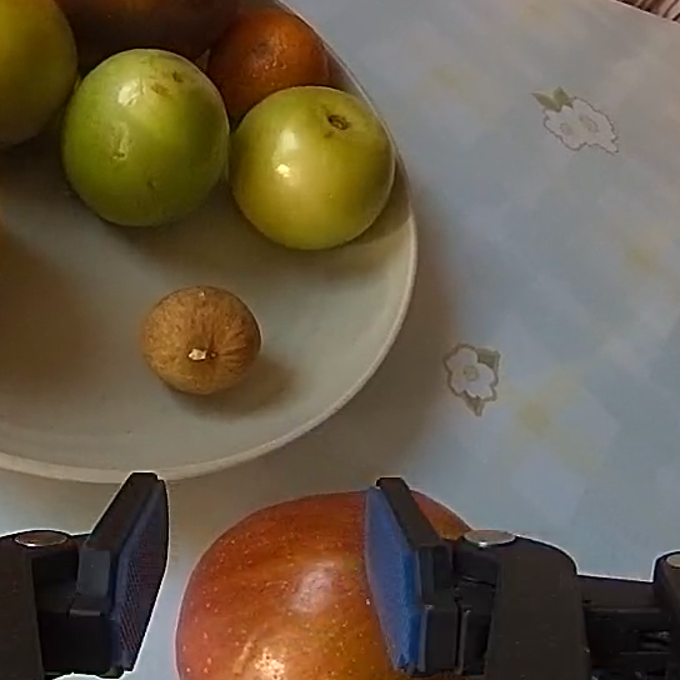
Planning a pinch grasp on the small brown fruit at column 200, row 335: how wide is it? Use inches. About 1.1 in.
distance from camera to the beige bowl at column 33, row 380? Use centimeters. About 21.7 cm.
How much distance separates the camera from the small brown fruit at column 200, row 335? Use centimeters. About 21.8 cm.
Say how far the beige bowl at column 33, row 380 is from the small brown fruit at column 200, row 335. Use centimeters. About 4.2 cm.
